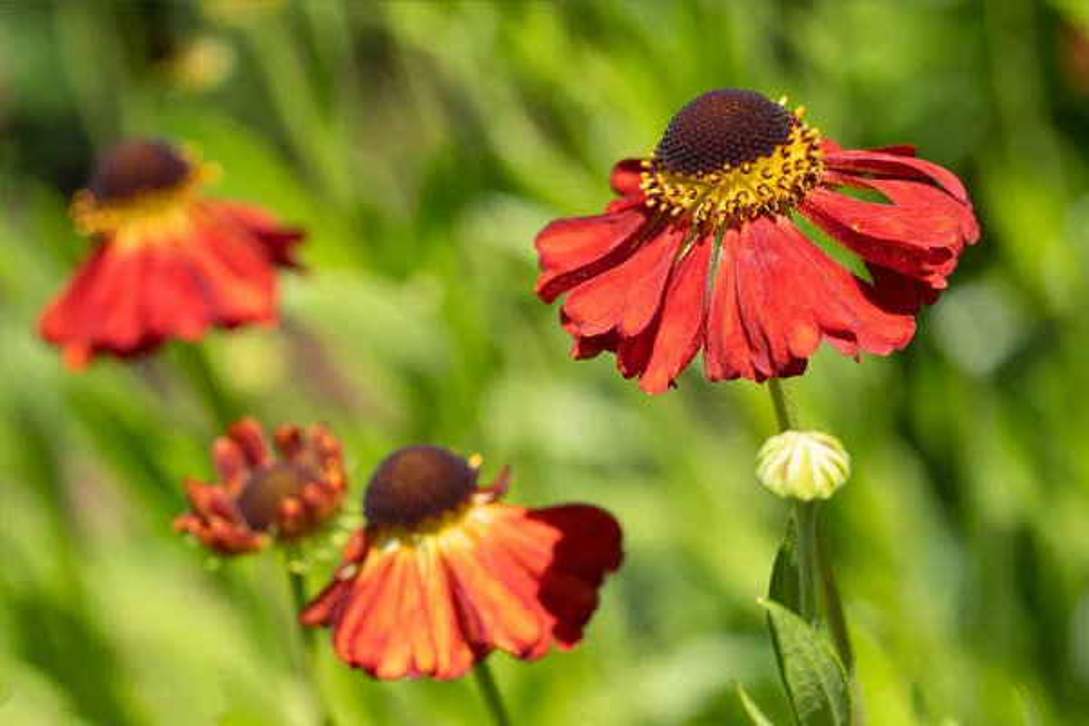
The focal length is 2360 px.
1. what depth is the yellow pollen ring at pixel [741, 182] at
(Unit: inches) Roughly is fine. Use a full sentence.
The yellow pollen ring at pixel [741, 182] appears at a camera distance of 11in.
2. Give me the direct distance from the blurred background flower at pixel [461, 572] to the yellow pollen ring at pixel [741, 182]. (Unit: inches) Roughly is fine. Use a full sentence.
In the real scene, the blurred background flower at pixel [461, 572] and the yellow pollen ring at pixel [741, 182] are separated by 2in, point to point.
